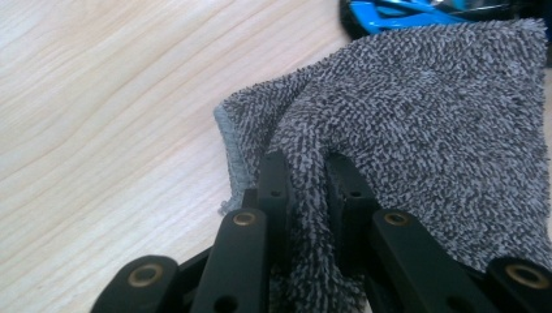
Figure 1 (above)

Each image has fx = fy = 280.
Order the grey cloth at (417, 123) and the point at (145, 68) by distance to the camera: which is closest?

grey cloth at (417, 123)

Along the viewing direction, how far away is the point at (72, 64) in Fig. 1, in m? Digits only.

0.154

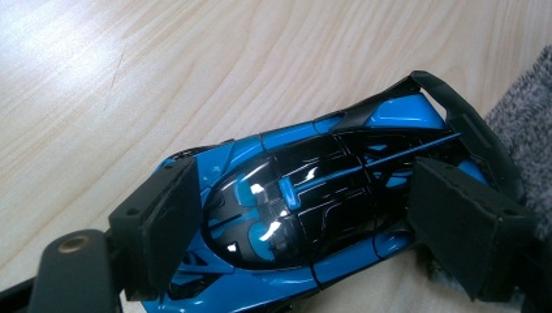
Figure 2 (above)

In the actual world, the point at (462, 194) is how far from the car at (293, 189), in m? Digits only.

0.049

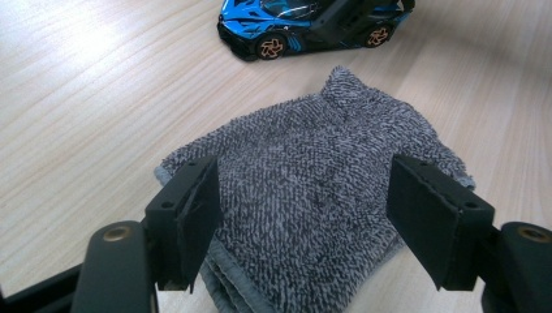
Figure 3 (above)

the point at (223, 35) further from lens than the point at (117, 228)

yes

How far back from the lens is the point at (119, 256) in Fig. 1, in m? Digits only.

0.134

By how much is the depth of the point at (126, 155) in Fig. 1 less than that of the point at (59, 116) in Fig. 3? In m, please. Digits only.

0.027

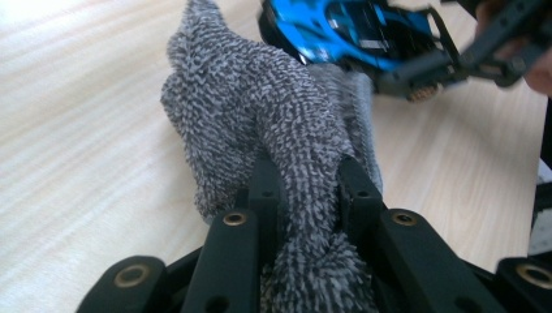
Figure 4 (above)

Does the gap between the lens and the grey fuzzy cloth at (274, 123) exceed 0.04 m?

yes

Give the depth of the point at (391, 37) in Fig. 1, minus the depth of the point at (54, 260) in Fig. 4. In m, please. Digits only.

-0.025

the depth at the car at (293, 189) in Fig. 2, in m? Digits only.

0.096

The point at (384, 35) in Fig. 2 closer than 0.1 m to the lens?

no

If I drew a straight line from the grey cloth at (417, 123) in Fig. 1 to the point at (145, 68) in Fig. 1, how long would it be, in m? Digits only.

0.136

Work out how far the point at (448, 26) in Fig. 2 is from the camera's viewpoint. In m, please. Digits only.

0.193

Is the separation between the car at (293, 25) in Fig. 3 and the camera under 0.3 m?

yes

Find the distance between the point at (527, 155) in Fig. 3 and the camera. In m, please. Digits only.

0.198

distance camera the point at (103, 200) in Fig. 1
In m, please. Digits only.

0.139

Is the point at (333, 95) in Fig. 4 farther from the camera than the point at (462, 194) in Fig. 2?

yes

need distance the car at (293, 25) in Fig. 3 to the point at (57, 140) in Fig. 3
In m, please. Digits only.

0.166

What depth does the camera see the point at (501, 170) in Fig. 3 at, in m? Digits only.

0.190

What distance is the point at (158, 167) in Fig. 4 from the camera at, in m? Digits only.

0.157

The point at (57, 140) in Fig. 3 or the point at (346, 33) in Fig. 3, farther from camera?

point at (346, 33) in Fig. 3

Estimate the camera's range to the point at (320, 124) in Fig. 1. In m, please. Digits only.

0.086

